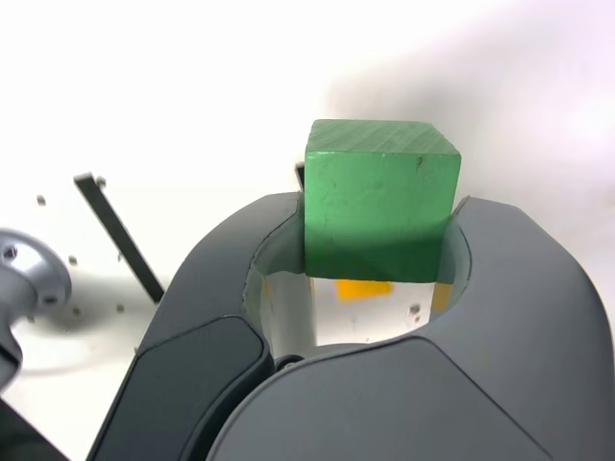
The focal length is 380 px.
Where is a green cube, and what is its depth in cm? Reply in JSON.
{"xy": [381, 178], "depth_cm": 9.6}
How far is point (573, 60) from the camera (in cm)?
26.2
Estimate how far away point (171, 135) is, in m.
0.30
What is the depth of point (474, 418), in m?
0.05
